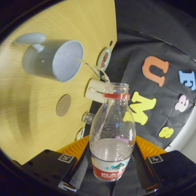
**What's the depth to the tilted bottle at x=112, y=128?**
9.2 centimeters

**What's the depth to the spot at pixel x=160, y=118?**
83.5 centimeters

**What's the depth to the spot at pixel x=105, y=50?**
49.7 centimeters

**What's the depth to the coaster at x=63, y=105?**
34.4 centimeters

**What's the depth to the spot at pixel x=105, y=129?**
9.4 centimeters

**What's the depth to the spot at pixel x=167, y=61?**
67.3 centimeters

